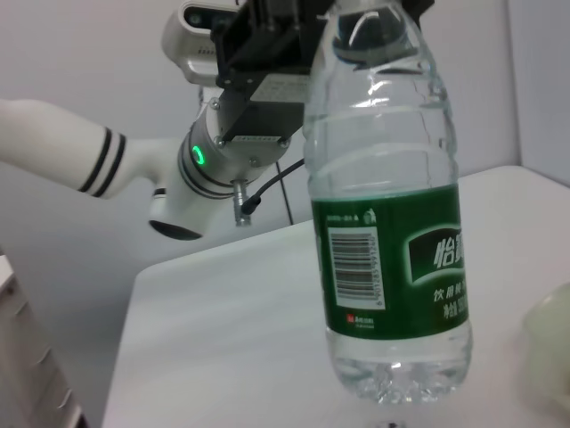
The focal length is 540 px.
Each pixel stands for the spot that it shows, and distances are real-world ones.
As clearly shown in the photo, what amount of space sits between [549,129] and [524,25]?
0.463 ft

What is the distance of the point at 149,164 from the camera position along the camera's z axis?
44.6 centimetres

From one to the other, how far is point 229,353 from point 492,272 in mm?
288

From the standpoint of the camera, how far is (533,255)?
0.59 metres

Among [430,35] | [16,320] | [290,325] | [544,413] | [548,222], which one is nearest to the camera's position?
[544,413]

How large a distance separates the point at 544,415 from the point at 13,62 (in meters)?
0.68

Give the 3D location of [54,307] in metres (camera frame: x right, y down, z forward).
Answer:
(-0.344, 0.133, 0.793)

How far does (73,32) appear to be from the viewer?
2.202 feet

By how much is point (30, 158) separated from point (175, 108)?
33.4cm

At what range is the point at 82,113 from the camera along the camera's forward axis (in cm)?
70.9

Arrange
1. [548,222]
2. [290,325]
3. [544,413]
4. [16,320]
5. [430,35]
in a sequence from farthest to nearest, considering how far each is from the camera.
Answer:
[16,320] > [430,35] > [548,222] > [290,325] > [544,413]

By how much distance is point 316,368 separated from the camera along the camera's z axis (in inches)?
19.51

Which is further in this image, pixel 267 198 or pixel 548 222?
pixel 267 198

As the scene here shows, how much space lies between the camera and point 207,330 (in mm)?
596

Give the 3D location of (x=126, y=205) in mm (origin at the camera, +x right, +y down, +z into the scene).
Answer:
(-229, -14, 753)

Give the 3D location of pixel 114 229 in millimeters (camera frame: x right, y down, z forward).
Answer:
(-249, 19, 763)

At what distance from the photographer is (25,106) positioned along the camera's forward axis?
1.339 ft

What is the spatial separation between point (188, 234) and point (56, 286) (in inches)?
16.85

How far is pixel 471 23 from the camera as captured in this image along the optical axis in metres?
0.75

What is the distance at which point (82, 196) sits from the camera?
0.74 metres

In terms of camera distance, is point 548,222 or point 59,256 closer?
point 548,222

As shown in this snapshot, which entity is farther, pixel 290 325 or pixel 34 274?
pixel 34 274

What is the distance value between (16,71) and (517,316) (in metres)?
0.64
